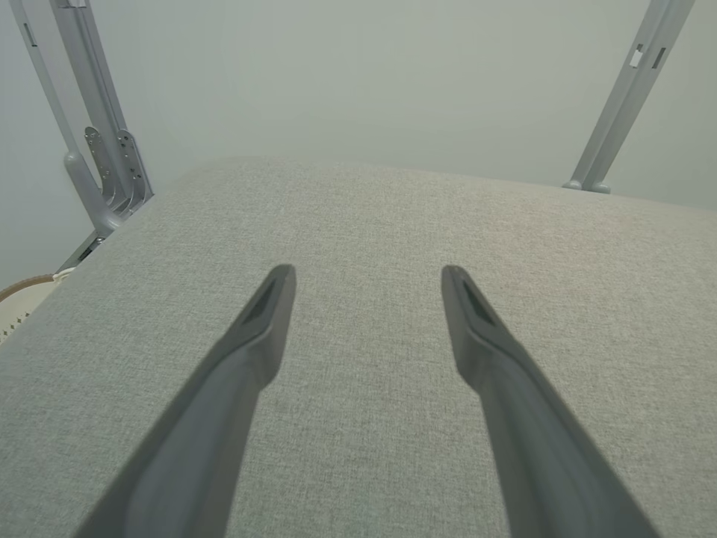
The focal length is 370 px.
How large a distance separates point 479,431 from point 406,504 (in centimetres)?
5.8

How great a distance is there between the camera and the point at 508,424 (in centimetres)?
6.9

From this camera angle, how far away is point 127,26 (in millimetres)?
645

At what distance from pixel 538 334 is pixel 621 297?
0.300 ft

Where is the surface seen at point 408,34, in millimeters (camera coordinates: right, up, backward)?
(89, 408, -603)

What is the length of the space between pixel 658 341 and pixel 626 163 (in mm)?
632

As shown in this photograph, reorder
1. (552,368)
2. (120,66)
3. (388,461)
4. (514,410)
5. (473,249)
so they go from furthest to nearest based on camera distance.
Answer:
(120,66), (473,249), (552,368), (388,461), (514,410)

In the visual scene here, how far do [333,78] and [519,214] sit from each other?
47.4cm

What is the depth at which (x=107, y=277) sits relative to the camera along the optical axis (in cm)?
29.6

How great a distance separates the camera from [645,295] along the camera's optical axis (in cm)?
28.9

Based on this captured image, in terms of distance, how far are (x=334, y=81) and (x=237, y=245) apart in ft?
1.612

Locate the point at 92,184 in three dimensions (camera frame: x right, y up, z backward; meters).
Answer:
(-0.568, 0.182, -0.748)

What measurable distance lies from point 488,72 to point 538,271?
0.487 meters

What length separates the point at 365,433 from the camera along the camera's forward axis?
206 mm

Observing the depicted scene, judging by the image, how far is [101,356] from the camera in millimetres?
237

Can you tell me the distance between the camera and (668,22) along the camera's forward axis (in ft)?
1.783

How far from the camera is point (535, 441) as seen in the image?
2.51 inches

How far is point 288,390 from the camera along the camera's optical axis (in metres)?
0.221

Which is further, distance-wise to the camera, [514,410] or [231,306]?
[231,306]

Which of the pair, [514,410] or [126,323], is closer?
[514,410]

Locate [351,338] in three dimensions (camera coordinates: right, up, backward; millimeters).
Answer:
(-4, -47, -249)

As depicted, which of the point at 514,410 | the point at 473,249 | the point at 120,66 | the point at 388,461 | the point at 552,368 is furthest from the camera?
the point at 120,66

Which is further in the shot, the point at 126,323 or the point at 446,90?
the point at 446,90
